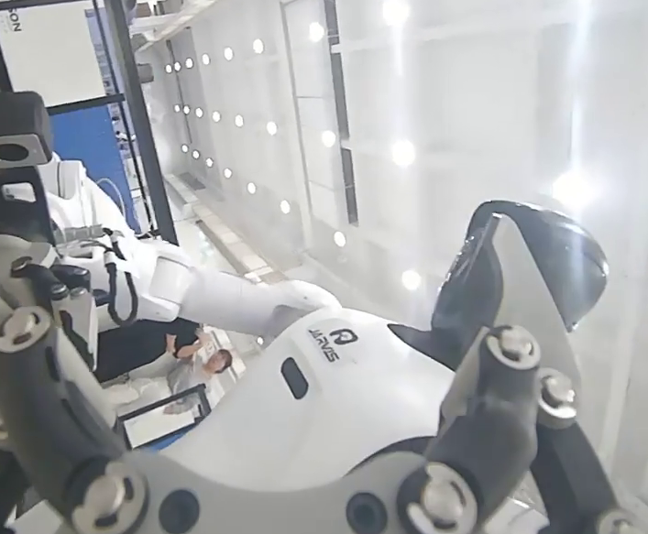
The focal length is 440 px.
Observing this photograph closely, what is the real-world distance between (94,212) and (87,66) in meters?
2.871

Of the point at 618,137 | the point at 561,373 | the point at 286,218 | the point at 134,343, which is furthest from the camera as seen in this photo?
the point at 286,218

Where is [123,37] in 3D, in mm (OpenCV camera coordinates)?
(-467, -534, 916)

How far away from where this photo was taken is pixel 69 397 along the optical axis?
68 millimetres

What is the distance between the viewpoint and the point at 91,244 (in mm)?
336

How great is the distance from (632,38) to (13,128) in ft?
15.741

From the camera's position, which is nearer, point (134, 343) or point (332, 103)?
point (134, 343)

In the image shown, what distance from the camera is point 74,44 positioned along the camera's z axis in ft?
8.134

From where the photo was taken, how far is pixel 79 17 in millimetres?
2416

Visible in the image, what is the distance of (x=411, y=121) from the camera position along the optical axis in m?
5.398

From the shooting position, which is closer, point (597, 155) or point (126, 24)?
point (126, 24)

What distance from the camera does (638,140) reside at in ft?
12.946

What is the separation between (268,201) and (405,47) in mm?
3491

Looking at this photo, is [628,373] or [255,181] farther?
[255,181]

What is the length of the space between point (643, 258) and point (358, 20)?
4.078 meters

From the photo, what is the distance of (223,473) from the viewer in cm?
52.6

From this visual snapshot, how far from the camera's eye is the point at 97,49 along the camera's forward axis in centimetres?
259.8

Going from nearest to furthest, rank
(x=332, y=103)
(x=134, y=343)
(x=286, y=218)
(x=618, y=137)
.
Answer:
(x=134, y=343) < (x=618, y=137) < (x=332, y=103) < (x=286, y=218)

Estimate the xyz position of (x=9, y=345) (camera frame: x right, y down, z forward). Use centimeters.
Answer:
(-5.1, 1.3, 6.8)

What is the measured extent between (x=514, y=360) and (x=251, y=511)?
2.01 inches

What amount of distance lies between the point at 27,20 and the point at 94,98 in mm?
603

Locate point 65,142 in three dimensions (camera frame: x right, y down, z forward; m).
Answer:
(-1.776, -0.841, 2.754)

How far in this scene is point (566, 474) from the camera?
7.7 cm
